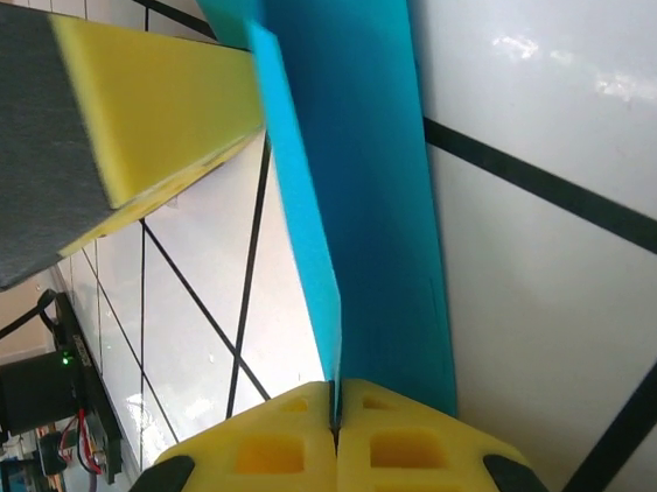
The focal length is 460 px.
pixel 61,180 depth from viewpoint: 8.7cm
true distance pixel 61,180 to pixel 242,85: 4.1cm
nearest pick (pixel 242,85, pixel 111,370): pixel 242,85
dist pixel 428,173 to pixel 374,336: 3.3cm
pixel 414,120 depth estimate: 8.1cm
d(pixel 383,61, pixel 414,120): 1.3cm
